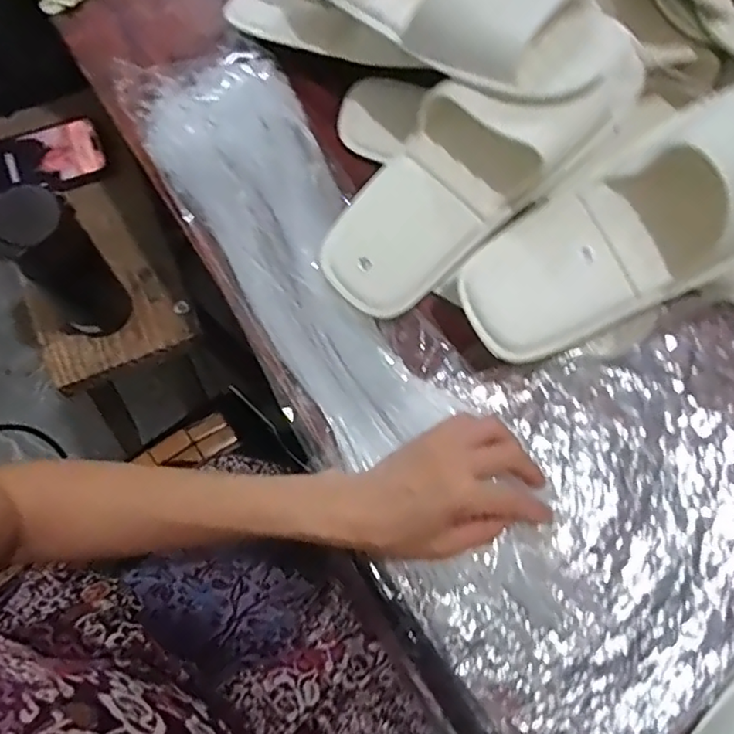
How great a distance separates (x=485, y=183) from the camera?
458 millimetres

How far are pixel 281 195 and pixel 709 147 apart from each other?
0.319 metres

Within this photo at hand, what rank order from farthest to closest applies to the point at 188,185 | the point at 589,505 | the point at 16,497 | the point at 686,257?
1. the point at 188,185
2. the point at 589,505
3. the point at 686,257
4. the point at 16,497

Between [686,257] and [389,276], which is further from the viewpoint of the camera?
[389,276]

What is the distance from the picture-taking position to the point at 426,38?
1.394 ft

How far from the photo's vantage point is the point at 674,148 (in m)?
0.379

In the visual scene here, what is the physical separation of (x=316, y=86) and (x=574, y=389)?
0.340 meters

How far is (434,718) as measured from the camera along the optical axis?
1.347ft

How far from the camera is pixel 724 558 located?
428mm

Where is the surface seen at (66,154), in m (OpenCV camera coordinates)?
(-0.343, -0.244, 0.731)

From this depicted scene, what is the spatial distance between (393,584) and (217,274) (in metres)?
0.268

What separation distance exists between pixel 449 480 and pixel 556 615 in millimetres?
138

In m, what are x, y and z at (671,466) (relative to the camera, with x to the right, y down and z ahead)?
(0.231, 0.075, 0.450)

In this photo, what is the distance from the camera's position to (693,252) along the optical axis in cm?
39.5

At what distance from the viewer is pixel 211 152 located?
50.5cm

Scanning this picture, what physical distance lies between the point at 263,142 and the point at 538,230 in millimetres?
238

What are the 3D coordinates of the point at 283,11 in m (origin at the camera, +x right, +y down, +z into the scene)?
(-0.071, -0.308, 0.545)

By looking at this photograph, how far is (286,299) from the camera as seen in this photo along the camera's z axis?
472mm

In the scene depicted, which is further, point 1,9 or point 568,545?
point 1,9

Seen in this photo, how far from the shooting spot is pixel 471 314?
1.420 feet

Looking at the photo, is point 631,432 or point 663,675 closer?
point 663,675

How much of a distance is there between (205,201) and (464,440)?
0.281 meters

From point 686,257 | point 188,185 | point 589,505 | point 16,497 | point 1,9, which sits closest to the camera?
point 16,497
